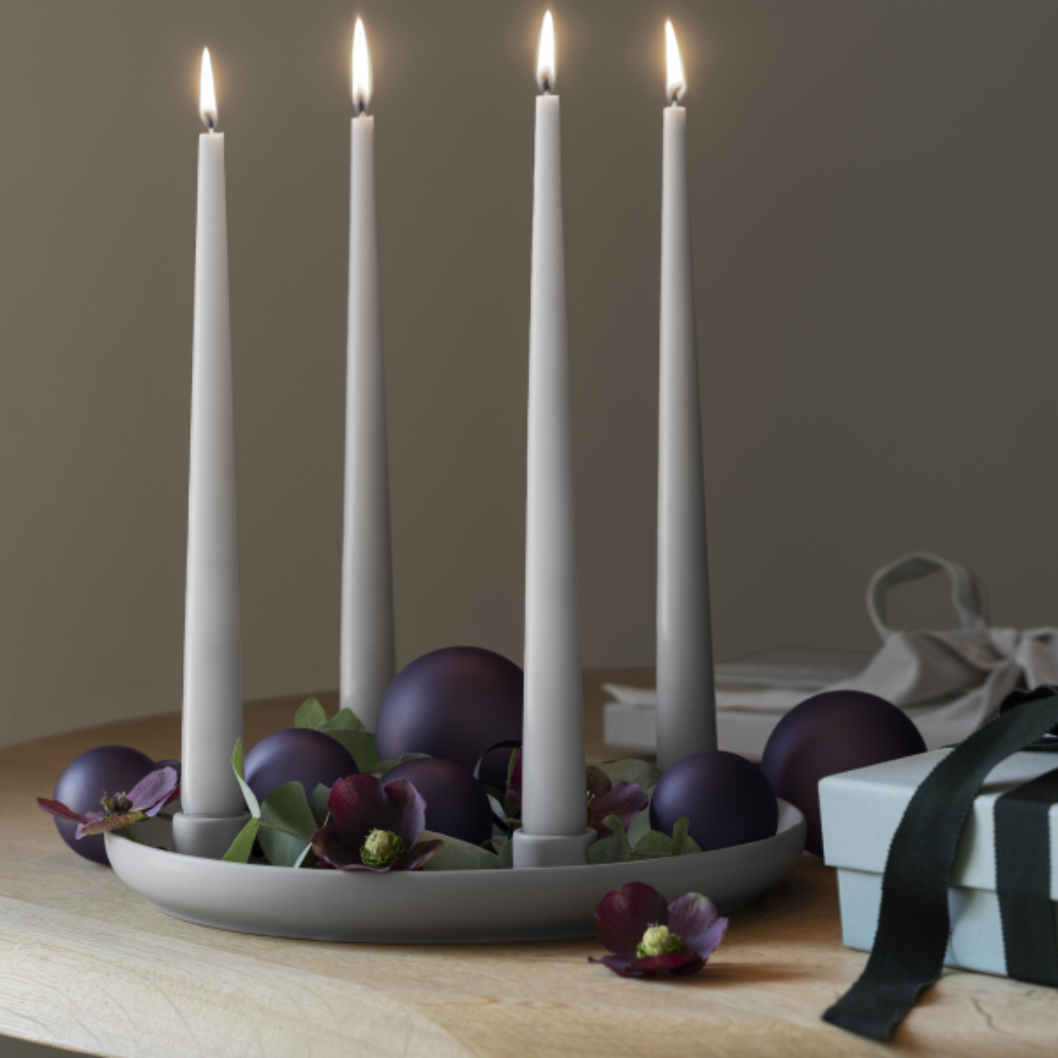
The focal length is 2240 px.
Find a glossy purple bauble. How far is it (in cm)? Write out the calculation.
Pixel: (833, 746)
Edge pixels: (773, 785), (896, 707)
Apparent size = √((896 − 773)² + (785 − 707)²) = 146 px
True size ≈ 6.4 cm
Depth = focal length × true size / apparent size = 2240 × 6.4 / 146 = 98.2 cm
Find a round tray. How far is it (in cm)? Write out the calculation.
Pixel: (439, 891)
Edge pixels: (122, 880), (794, 864)
Apparent size = √((794 − 122)² + (880 − 864)²) = 672 px
True size ≈ 25.2 cm
Depth = focal length × true size / apparent size = 2240 × 25.2 / 672 = 84.0 cm
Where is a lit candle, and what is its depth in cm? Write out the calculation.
Pixel: (549, 533)
Edge pixels: (549, 11), (556, 864)
Apparent size = √((556 − 549)² + (864 − 11)²) = 853 px
True size ≈ 32.6 cm
Depth = focal length × true size / apparent size = 2240 × 32.6 / 853 = 85.6 cm
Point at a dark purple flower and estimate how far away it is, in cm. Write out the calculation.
Pixel: (596, 797)
Edge pixels: (508, 780), (646, 806)
Apparent size = √((646 − 508)² + (806 − 780)²) = 140 px
True size ≈ 5.7 cm
Depth = focal length × true size / apparent size = 2240 × 5.7 / 140 = 91.2 cm
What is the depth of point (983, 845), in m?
0.803
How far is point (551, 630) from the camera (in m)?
0.852
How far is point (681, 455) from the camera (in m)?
0.973
